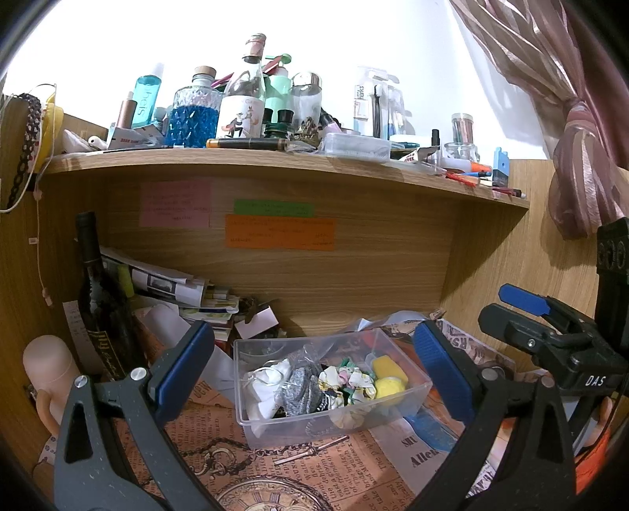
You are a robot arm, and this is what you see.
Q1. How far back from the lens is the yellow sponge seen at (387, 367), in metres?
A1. 0.34 metres.

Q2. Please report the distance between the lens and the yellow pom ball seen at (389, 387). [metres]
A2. 0.27 metres.

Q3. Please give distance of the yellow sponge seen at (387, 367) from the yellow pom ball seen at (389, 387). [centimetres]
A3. 6 centimetres.

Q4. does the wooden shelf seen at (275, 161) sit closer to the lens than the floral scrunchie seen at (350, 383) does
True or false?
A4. True.

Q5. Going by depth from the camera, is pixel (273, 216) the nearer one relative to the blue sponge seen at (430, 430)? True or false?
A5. False.

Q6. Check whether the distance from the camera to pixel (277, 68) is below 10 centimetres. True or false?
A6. False.

